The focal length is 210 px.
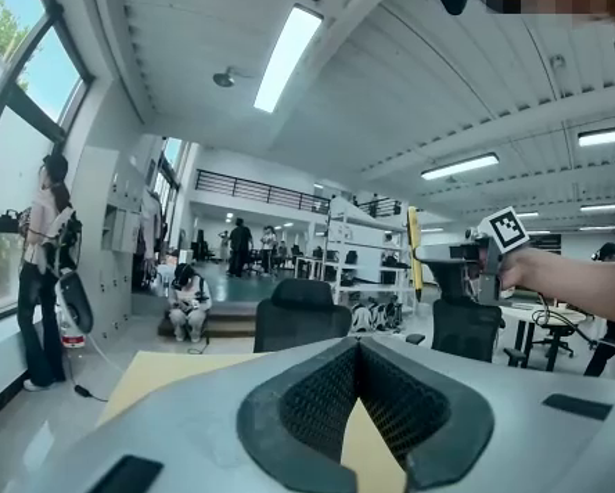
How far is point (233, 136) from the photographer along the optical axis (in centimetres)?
299.0

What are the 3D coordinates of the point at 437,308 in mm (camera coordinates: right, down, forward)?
(998, 509, 1408)

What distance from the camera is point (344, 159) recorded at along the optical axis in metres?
3.48

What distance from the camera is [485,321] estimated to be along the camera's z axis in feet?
3.66

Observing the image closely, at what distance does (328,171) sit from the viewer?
380.6 cm

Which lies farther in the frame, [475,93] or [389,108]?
[389,108]

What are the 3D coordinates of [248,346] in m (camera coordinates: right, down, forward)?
(-0.744, 1.211, 2.458)

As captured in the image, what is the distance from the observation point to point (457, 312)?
1.28 m

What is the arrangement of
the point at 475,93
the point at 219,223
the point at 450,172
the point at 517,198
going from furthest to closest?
1. the point at 219,223
2. the point at 517,198
3. the point at 450,172
4. the point at 475,93

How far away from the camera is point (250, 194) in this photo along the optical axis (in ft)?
18.07

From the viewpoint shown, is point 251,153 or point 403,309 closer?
point 251,153

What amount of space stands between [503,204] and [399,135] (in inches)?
144.49

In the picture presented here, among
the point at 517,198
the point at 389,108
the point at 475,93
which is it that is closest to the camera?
the point at 475,93

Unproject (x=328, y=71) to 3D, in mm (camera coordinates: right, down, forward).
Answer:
(127, -1689, 1641)

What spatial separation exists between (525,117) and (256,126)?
3.46 metres

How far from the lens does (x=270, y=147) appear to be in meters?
3.24

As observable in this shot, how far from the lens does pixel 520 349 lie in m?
1.32

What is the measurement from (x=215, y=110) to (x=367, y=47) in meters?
2.13

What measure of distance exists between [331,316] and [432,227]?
4.73 meters

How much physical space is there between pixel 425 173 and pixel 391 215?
233.5cm

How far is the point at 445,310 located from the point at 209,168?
6107mm

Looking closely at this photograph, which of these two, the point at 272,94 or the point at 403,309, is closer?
the point at 272,94

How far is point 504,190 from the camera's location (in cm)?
292.7
